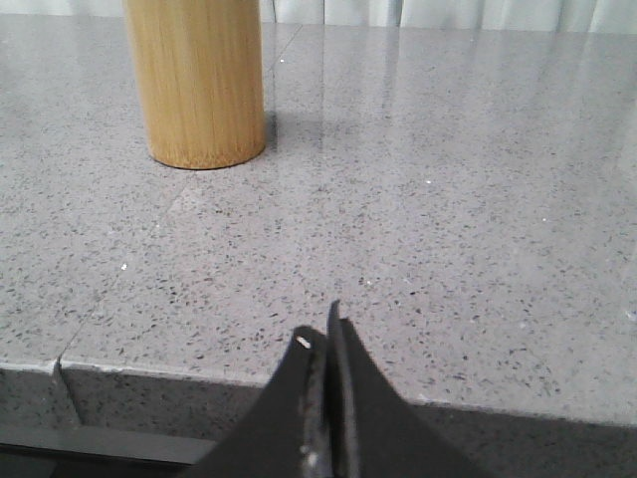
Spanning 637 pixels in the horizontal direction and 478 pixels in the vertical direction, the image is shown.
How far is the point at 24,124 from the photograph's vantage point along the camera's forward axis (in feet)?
1.255

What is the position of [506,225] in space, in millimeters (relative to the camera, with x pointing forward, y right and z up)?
(266, 103, 1)

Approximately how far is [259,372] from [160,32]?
0.198 m

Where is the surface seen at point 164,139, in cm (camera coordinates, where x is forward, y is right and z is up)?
(31.3, -9.6, 5.6)

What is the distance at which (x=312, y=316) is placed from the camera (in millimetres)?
207

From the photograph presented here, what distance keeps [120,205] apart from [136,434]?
133mm

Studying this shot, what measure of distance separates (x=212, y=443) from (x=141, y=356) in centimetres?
4.4

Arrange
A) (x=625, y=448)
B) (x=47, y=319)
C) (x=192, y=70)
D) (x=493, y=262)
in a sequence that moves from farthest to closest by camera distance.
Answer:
(x=192, y=70), (x=493, y=262), (x=47, y=319), (x=625, y=448)

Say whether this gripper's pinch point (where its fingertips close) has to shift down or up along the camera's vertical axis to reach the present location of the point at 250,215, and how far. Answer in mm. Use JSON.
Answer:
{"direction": "up", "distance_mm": 39}

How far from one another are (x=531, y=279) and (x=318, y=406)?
0.574ft

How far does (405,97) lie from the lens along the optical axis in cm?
44.7

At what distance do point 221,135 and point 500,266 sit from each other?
18.2cm

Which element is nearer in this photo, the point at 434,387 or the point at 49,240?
the point at 434,387

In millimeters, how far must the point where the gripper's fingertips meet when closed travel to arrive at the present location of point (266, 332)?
86

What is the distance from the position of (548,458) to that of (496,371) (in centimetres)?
3.3

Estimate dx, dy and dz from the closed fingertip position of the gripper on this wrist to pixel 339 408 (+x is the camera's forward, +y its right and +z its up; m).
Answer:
(-0.034, 0.001, 0.001)

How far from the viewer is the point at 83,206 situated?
28.0 centimetres

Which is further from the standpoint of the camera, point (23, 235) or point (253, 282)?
point (23, 235)

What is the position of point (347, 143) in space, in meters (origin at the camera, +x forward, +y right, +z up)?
(0.358, 0.024, 0.061)

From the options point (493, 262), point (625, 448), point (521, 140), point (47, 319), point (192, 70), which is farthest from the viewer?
point (521, 140)

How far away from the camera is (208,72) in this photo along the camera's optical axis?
0.943ft

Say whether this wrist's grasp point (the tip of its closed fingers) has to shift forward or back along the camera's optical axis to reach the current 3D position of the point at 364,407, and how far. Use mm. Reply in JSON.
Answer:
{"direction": "back", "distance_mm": 39}

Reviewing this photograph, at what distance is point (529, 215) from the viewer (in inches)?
10.82

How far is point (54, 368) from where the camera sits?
0.603ft

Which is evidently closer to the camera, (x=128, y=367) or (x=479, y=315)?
(x=128, y=367)

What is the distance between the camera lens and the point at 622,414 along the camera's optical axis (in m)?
0.167

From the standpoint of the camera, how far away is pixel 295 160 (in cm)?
33.3
